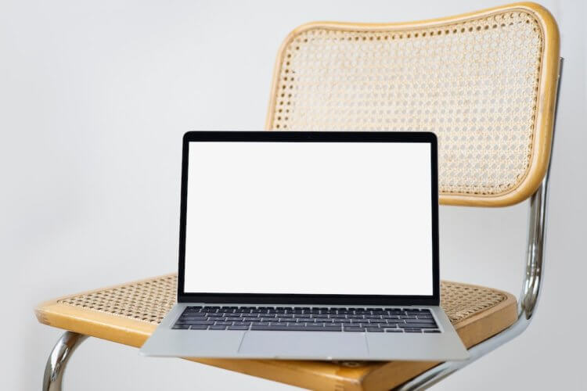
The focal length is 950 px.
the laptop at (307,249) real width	29.3 cm
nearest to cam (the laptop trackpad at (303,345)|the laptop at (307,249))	the laptop trackpad
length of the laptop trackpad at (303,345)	12.2 cm
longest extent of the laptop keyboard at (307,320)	27.5 cm
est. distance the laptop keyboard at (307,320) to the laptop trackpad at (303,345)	8.4 cm
